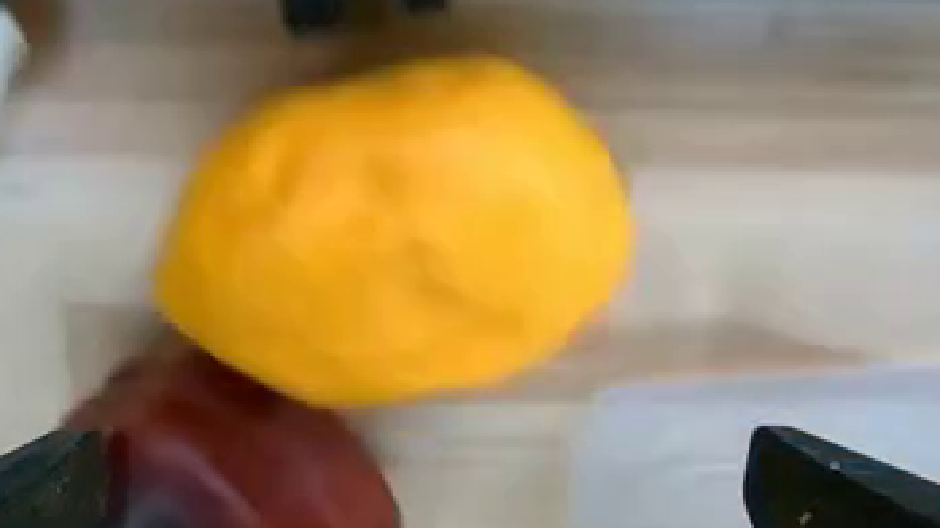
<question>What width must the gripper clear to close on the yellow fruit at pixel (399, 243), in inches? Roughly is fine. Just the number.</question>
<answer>2</answer>
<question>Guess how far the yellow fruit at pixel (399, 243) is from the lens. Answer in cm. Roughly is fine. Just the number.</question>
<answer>12</answer>
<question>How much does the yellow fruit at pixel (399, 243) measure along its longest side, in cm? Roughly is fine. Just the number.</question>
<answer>7</answer>
